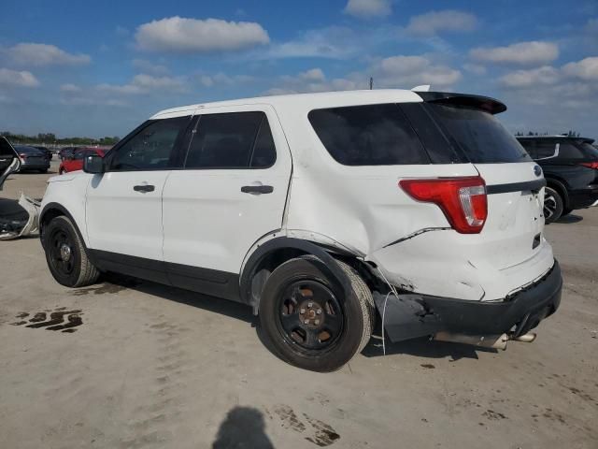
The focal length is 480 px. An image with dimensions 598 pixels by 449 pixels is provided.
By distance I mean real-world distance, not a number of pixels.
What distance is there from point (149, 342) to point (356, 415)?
5.96 ft

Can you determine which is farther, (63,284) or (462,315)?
(63,284)

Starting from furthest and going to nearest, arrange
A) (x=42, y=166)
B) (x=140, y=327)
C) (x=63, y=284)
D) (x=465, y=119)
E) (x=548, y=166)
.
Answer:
(x=42, y=166)
(x=548, y=166)
(x=63, y=284)
(x=140, y=327)
(x=465, y=119)

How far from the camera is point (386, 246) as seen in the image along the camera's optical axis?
2953 mm

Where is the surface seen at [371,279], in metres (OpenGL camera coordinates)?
(0.49, -0.37, -3.23)

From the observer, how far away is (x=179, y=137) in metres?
4.14

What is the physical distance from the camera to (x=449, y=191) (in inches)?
108

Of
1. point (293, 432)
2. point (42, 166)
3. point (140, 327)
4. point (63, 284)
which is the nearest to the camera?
point (293, 432)

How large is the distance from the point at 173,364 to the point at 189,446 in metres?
0.98

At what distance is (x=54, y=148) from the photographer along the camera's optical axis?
65250mm

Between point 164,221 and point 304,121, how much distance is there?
1537mm

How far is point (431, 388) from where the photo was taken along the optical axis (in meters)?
3.17

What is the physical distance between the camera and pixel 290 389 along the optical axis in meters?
3.11

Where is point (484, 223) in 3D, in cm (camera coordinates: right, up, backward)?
(108, 1, -278)

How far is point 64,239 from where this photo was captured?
5188 mm

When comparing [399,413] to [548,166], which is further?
[548,166]

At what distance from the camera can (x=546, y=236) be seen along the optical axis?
8.45 m

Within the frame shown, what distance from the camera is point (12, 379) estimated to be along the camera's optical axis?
3.18m

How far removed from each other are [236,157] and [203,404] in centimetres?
180

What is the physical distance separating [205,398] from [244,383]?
0.95 feet

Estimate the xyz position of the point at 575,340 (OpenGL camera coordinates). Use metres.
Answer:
(2.33, -0.97, -4.02)

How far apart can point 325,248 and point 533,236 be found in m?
1.43

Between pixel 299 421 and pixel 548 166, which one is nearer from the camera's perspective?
pixel 299 421
